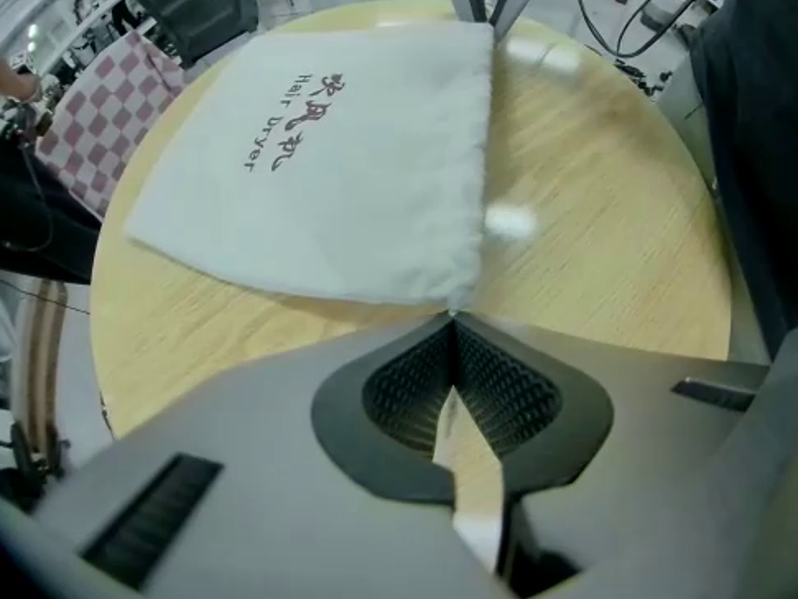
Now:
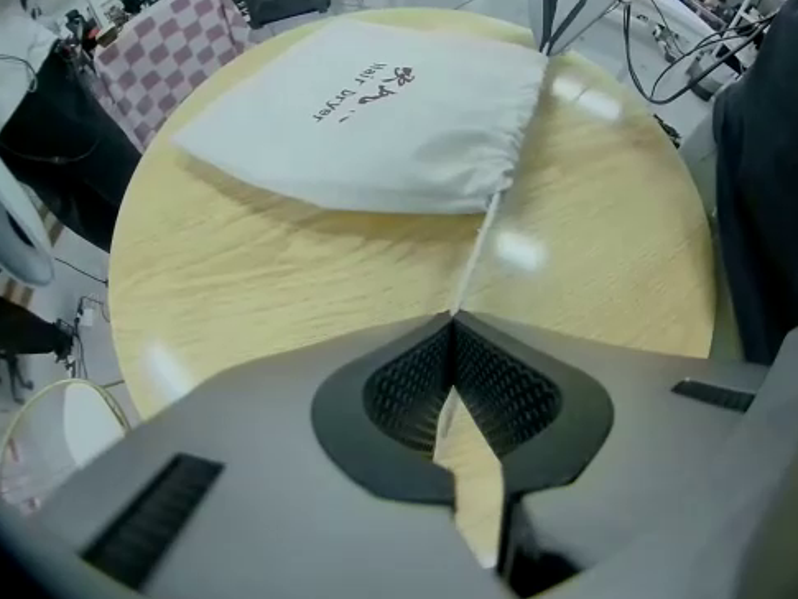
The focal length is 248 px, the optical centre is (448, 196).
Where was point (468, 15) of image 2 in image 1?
[395, 1]
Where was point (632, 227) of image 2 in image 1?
[631, 222]
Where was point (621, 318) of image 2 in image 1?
[634, 337]
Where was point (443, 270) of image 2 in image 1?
hidden
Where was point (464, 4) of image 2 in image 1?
out of view
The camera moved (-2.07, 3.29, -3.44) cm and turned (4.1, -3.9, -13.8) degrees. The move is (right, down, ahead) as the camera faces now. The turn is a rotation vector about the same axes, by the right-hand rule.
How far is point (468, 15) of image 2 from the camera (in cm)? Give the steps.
Same point in image 1: (395, 1)
Lens distortion: too large to triangulate
Depth ≈ 35.5 cm
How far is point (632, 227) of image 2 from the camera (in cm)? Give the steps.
Same point in image 1: (631, 222)
Lens distortion: too large to triangulate
Depth ≈ 16.8 cm
